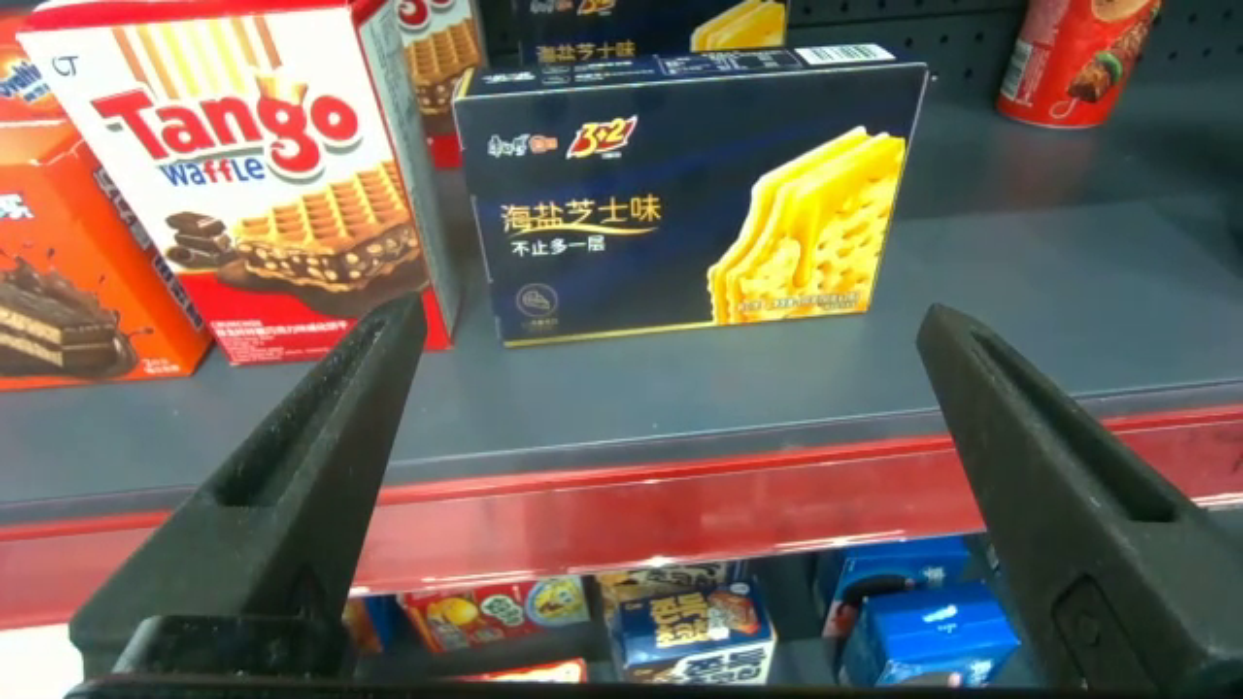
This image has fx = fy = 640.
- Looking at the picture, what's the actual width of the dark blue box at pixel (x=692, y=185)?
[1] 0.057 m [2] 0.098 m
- [2] 0.098 m
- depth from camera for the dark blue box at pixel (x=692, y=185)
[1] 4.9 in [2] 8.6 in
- [2] 8.6 in
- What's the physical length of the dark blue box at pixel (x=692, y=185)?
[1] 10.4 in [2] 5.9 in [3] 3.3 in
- [2] 5.9 in
